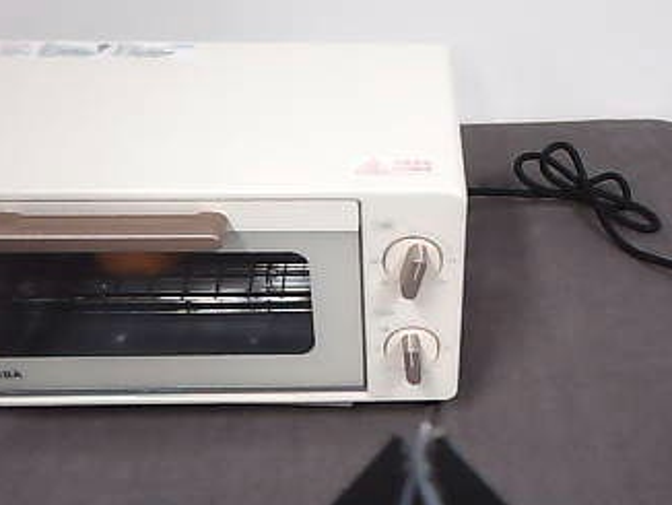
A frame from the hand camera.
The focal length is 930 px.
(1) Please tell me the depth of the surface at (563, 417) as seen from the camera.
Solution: Depth: 67.4 centimeters.
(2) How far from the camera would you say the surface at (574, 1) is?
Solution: Around 94.4 centimeters.
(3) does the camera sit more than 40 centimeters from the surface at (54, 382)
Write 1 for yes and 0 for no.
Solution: 1
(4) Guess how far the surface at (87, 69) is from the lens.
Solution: Roughly 68.7 centimeters from the viewpoint.
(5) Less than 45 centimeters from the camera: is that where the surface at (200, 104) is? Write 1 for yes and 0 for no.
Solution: 0
